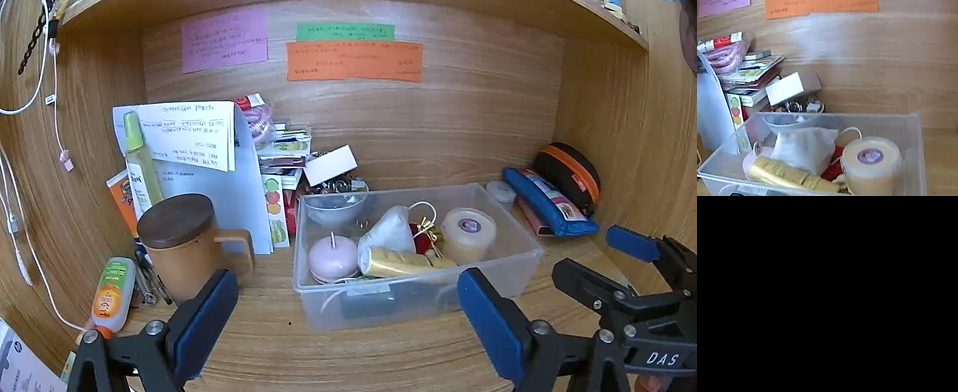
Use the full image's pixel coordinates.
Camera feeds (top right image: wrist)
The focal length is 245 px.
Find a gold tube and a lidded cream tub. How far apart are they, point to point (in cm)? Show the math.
Gold tube: at (787, 174), depth ≈ 25.8 cm
Lidded cream tub: at (871, 167), depth ≈ 25.6 cm
Gap in the image plane ≈ 9.1 cm
Depth gap = 25.8 - 25.6 = 0.2 cm
Distance = √(gap in the image plane² + depth gap²) = √(9.1² + 0.2²) = 9.1 cm
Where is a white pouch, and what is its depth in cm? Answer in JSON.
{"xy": [803, 147], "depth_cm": 28.8}
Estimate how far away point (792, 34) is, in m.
0.412
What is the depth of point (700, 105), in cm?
37.9
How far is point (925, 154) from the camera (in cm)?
37.8
